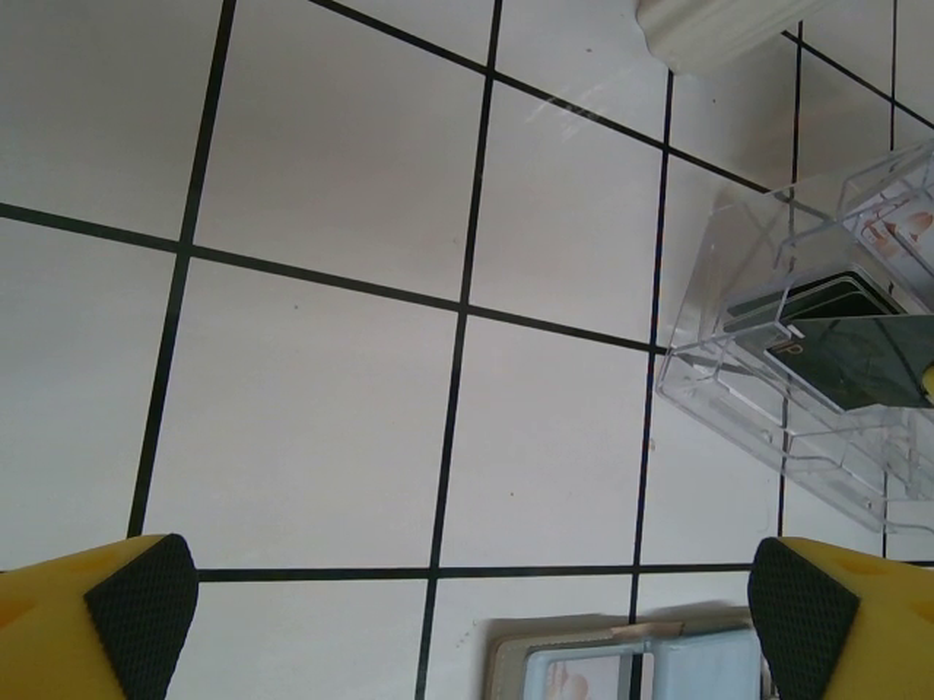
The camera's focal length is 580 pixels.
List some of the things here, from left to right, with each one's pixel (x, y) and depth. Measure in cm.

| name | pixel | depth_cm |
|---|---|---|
| clear plastic organizer | [758, 260] | 25.7 |
| dark green card | [854, 363] | 24.6 |

